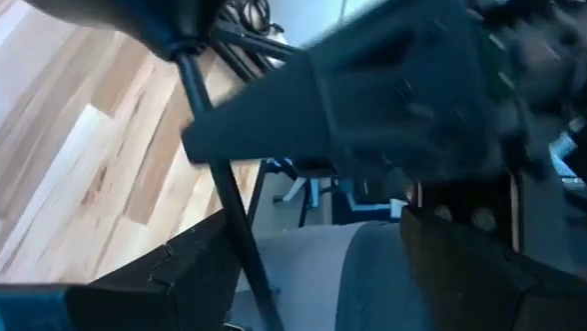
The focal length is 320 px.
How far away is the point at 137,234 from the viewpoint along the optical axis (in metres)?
0.414

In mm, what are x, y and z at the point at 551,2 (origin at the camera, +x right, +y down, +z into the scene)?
(75, -47, 93)

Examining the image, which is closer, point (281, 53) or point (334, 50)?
point (334, 50)

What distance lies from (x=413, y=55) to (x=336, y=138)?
0.114 ft

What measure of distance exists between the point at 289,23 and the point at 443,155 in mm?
2511

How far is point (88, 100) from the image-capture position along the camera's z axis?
37.4cm

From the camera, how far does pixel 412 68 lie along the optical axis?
0.098 metres

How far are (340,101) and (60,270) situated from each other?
14.91 inches

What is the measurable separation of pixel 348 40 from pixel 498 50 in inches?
1.82

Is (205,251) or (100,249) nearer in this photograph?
(205,251)

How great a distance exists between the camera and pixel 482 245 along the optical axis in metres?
0.073

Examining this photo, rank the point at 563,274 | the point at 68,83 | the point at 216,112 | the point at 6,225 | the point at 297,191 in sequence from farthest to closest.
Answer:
the point at 297,191 → the point at 68,83 → the point at 6,225 → the point at 216,112 → the point at 563,274

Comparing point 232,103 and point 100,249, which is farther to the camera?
point 100,249

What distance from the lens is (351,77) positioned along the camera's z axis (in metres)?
0.095

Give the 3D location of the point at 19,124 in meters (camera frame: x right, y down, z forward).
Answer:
(-0.271, -0.041, 0.316)

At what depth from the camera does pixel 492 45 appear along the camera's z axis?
9.6 centimetres

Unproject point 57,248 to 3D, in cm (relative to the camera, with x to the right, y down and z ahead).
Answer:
(-24.8, 8.7, 33.6)

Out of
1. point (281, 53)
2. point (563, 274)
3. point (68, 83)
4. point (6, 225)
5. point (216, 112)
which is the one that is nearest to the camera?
point (563, 274)

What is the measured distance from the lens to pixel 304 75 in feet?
0.297

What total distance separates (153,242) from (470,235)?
0.432 metres

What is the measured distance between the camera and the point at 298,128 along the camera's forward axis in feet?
0.298

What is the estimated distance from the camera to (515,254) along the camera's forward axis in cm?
6.9

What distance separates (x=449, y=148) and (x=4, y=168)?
0.383 metres
